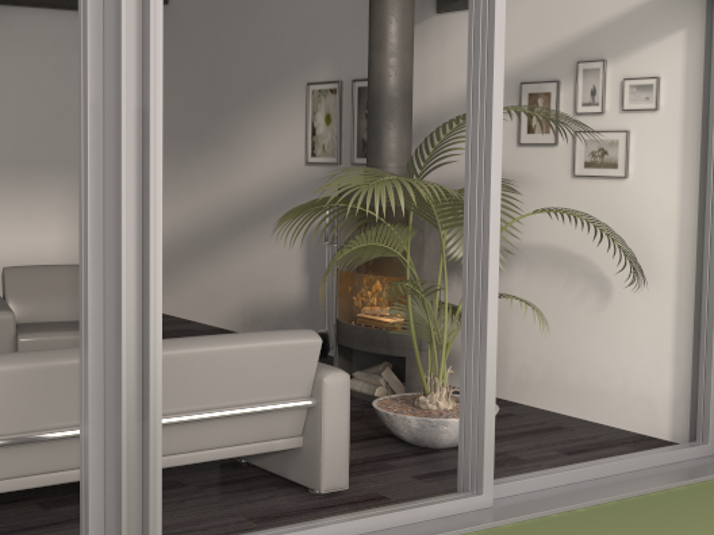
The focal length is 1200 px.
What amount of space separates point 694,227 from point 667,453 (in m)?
1.13

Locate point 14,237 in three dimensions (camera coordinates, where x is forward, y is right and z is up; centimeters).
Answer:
(1050, -306, 27)

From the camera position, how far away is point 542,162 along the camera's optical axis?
678 centimetres

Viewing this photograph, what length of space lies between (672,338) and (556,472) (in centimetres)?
128

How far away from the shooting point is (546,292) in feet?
22.3

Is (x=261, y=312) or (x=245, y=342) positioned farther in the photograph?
(x=261, y=312)

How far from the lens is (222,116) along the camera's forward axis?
31.2 ft

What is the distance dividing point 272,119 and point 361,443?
3647 millimetres

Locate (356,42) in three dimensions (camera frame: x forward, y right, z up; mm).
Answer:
(8086, -8, 1519)

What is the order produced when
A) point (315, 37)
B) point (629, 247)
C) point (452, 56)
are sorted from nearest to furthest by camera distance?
point (629, 247)
point (452, 56)
point (315, 37)

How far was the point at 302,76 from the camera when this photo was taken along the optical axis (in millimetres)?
8608

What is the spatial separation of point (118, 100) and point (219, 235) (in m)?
5.95

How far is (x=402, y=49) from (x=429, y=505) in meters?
3.07

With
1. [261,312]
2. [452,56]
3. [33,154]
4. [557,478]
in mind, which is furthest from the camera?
[33,154]

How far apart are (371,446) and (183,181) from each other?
4.73 m

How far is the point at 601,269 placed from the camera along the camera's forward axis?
6486mm

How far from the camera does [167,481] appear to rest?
517cm

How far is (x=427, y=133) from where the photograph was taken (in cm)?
754

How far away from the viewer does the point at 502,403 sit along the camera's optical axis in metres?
7.01

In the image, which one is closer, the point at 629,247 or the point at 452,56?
the point at 629,247

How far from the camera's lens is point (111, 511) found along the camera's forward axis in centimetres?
387

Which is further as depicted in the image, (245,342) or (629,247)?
(629,247)

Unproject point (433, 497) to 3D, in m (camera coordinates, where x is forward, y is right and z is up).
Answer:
(4.99, 0.31, -0.95)
